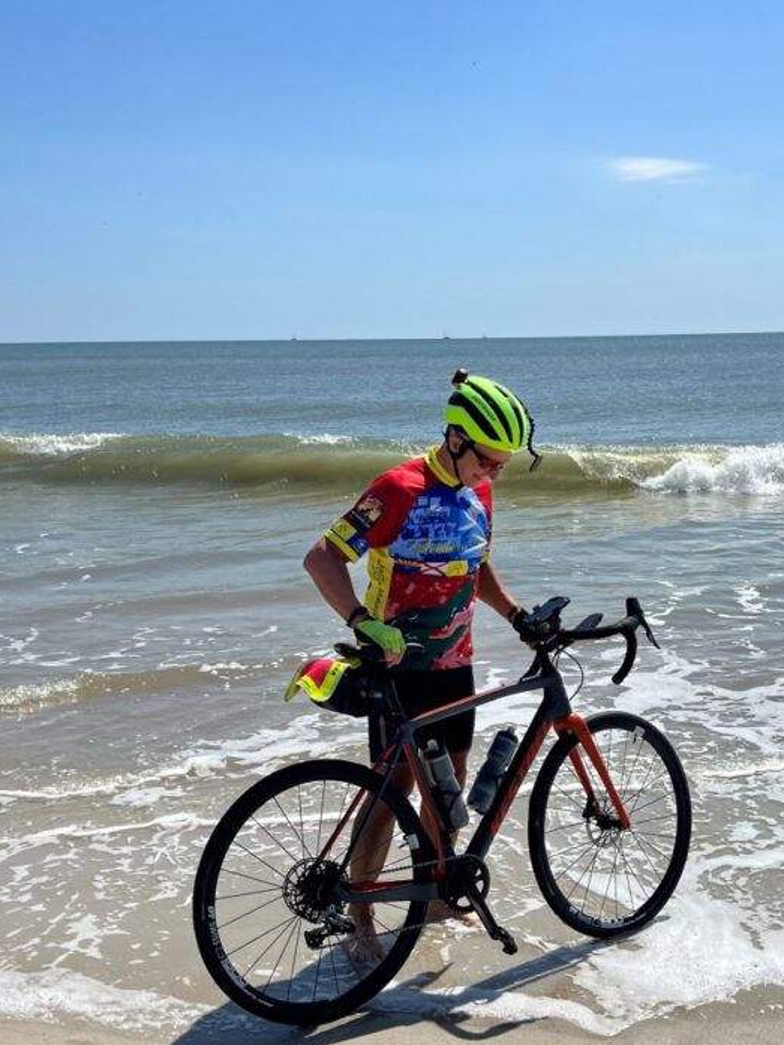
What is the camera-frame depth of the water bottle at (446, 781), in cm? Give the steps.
Opposite edges: (430, 740), (463, 828)
True size across the view: about 31.7 cm
Size in the image = sqrt((463 - 430)^2 + (828 - 740)^2) = 94 px
Focal length: about 1210 px
Depth = focal length * true size / size in the image = 1210 * 31.7 / 94 = 408.1 cm
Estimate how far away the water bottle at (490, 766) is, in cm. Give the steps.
Opposite edges: (512, 727), (474, 812)
True size across the view: about 32.5 cm
Size in the image = sqrt((512 - 474)^2 + (812 - 727)^2) = 93 px
Depth = focal length * true size / size in the image = 1210 * 32.5 / 93 = 422.8 cm
